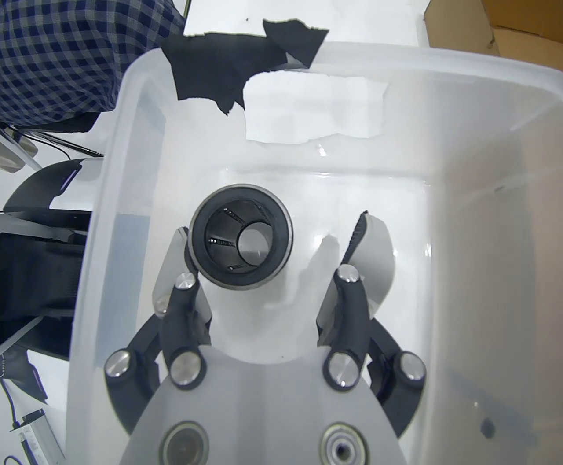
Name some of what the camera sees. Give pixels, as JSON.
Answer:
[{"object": "black bearing", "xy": [242, 237]}, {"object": "clear bin", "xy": [439, 58]}]

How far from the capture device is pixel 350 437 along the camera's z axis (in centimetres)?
4.4

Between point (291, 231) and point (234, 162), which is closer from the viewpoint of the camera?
point (291, 231)

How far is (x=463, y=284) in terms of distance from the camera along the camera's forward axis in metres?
0.124

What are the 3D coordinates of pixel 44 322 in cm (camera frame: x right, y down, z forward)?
(-57.0, 24.8, 48.8)

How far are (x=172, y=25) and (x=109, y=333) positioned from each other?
0.349 m

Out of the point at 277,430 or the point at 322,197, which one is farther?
the point at 322,197

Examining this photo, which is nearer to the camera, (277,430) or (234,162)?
(277,430)

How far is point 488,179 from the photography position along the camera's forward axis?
0.361 feet

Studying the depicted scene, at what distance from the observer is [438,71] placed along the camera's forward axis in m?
0.076

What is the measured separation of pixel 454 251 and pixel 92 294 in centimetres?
19.8

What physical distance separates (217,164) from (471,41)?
0.671 feet

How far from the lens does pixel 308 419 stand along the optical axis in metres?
0.048

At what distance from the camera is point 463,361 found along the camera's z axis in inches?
4.55

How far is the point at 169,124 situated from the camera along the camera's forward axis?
0.114 metres

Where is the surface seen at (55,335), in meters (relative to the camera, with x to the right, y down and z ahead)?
(-0.506, 0.262, 0.456)

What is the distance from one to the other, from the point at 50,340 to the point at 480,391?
726 mm

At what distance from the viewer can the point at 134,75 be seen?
86 millimetres
